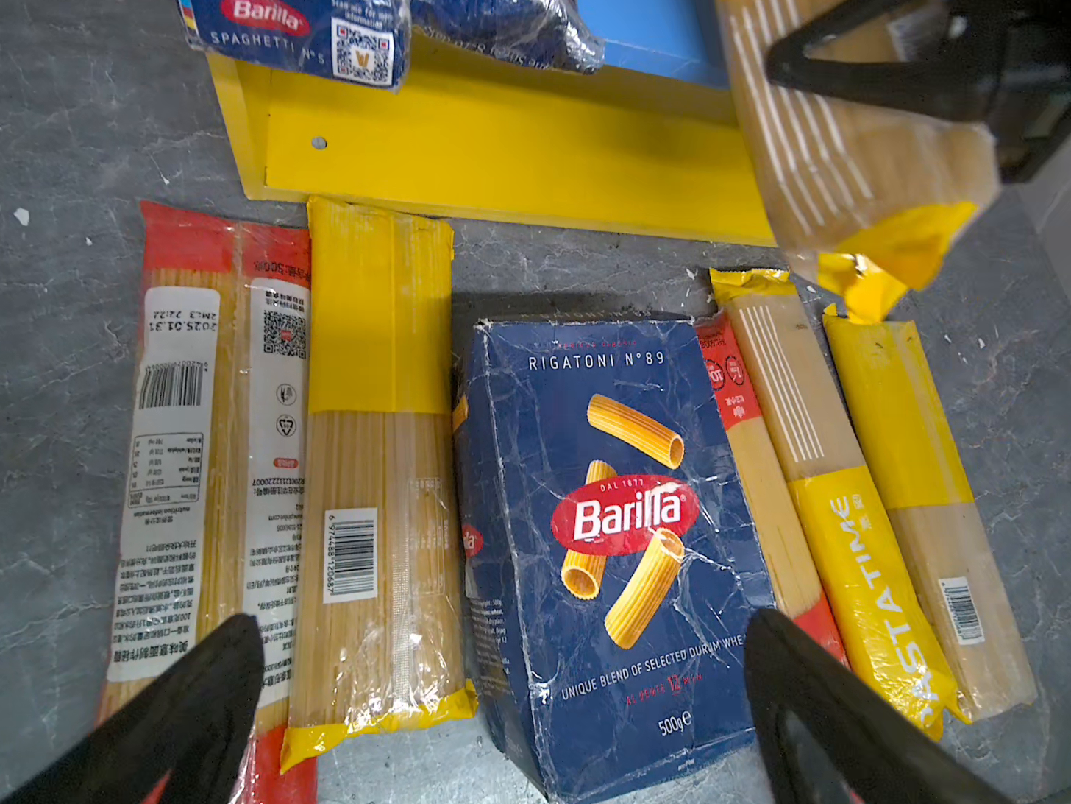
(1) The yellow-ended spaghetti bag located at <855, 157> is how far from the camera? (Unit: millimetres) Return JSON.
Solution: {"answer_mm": 199}
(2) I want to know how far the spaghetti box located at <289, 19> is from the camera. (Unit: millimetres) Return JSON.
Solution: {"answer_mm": 155}
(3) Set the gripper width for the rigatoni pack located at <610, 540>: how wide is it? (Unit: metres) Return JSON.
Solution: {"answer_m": 0.150}
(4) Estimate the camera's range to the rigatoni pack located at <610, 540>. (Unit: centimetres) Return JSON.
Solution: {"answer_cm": 24.4}
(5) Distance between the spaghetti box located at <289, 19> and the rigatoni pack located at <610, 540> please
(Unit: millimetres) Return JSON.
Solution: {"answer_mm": 235}
